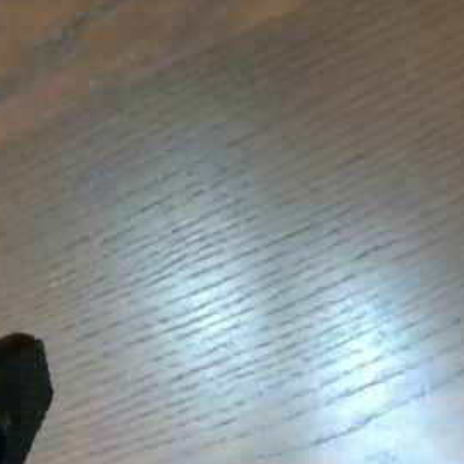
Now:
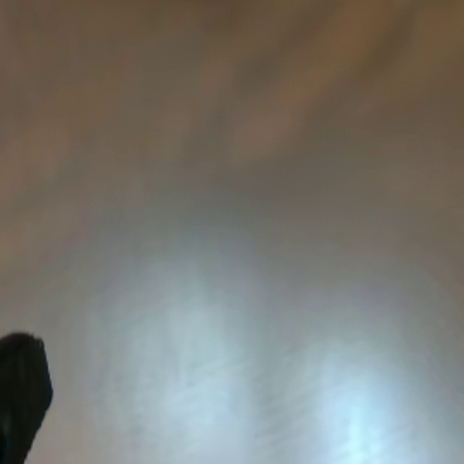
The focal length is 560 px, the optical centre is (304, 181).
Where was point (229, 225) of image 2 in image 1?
[238, 100]
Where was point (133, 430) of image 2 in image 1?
[139, 318]
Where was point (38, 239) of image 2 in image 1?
[31, 113]
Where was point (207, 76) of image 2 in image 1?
out of view
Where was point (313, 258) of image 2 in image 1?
[330, 137]
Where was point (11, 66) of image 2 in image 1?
out of view
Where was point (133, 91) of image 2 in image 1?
out of view
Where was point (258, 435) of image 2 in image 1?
[269, 325]
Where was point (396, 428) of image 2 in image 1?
[412, 321]
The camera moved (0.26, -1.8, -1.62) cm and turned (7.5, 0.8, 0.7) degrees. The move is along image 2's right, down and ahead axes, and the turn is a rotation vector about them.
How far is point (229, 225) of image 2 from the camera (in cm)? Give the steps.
Same point in image 1: (238, 100)
Lens distortion: small
Without the rotation = (238, 100) rotated by (-7.5, -0.8, -0.7) degrees = (230, 175)
Shift in y = 175 - 225 = -50 px
Pixels from centre = 175 - 181 = -6 px
Depth = (focal length · move down - pixels from centre · move ahead) / shift = (560 · (-1.8) - (-6) · (-1.62)) / (-50) = (-1008 - 9.72) / (-50) = -1017.72 / (-50) = 20.4 cm
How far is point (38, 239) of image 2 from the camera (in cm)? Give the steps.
Same point in image 1: (31, 113)
Lens distortion: small
Without the rotation = (31, 113) rotated by (-7.5, -0.8, -0.7) degrees = (23, 190)
Shift in y = 190 - 239 = -49 px
Pixels from centre = 190 - 181 = 9 px
Depth = (focal length · move down - pixels from centre · move ahead) / shift = (560 · (-1.8) - 9 · (-1.62)) / (-49) = (-1008 - (-14.58)) / (-49) = -993.42 / (-49) = 20.3 cm
